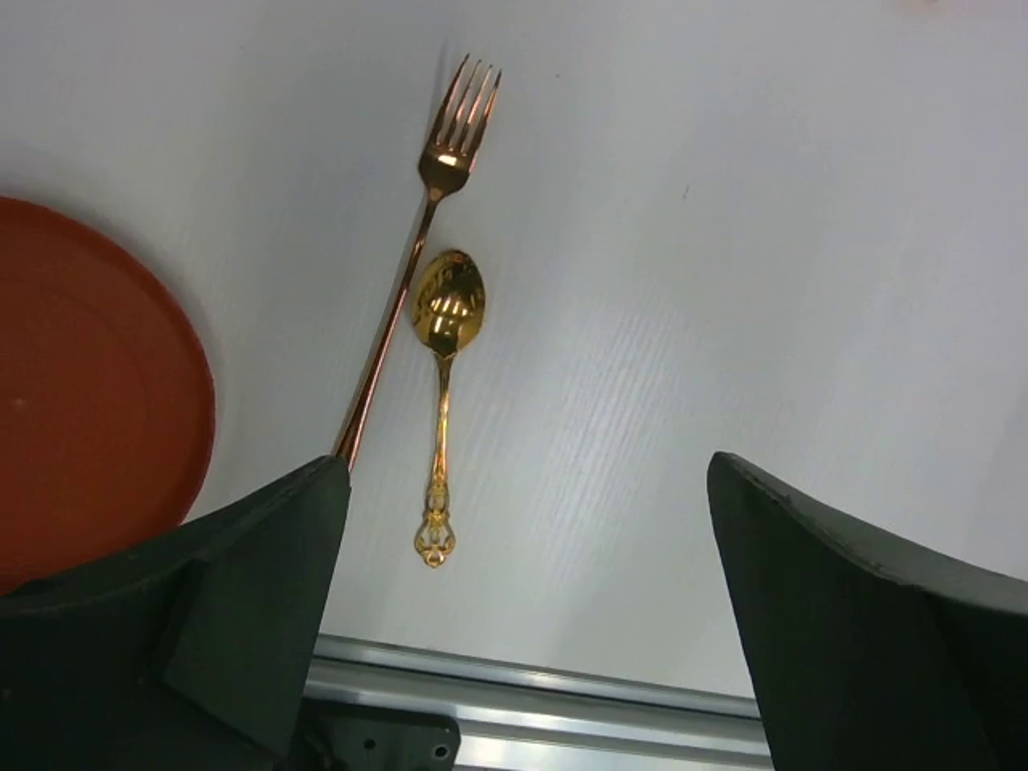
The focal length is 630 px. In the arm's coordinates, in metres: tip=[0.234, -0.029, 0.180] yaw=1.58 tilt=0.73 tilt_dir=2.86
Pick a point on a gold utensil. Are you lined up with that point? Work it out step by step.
Gold utensil: at (447, 309)
Going straight down, the gripper lands at: (445, 367)
Error right in the picture ≈ -0.001 m
Error up in the picture ≈ 0.029 m
Picture right, in the arm's axes = (cos(yaw), sin(yaw)) = (cos(1.58), sin(1.58)) = (-0.009, 1.000)
Picture up, in the arm's axes = (-sin(yaw), cos(yaw)) = (-1.000, -0.009)
Move = error right × picture right + error up × picture up = -0.001 × (-0.009, 1.000) + 0.029 × (-1.000, -0.009) = (-0.029, -0.001) m
New position = tip + move = (0.234, -0.029) + (-0.029, -0.001) = (0.205, -0.030) m
Distance to move = √((-0.029)² + (-0.001)²) = 0.029 m
Lined up (within 0.02 m)? 0.029 ≥ 0.02, so no
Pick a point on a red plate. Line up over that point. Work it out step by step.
Red plate: at (105, 376)
Going straight down, the gripper lands at: (445, 367)
Error right in the picture ≈ -0.149 m
Error up in the picture ≈ 0.001 m
Picture right, in the arm's axes = (cos(yaw), sin(yaw)) = (cos(1.58), sin(1.58)) = (-0.009, 1.000)
Picture up, in the arm's axes = (-sin(yaw), cos(yaw)) = (-1.000, -0.009)
Move = error right × picture right + error up × picture up = -0.149 × (-0.009, 1.000) + 0.001 × (-1.000, -0.009) = (0.000, -0.149) m
New position = tip + move = (0.234, -0.029) + (0.000, -0.149) = (0.234, -0.178) m
Distance to move = √(0.000² + (-0.149)²) = 0.149 m
Lined up before moving (within 0.02 m)? 0.149 ≥ 0.02, so no
